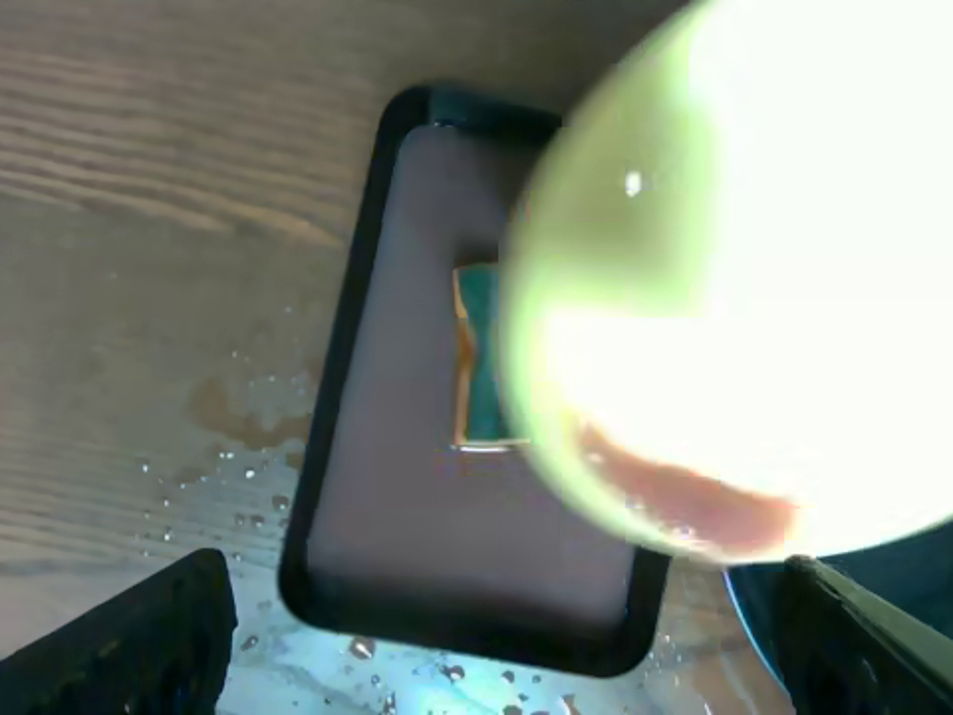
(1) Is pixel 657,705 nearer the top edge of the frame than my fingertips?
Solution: no
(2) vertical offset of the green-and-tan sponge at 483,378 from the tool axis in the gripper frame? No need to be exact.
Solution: down: 0.08 meters
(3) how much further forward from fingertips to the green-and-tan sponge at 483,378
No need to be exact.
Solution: 0.22 meters
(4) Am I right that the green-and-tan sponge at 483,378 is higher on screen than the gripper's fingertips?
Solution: yes
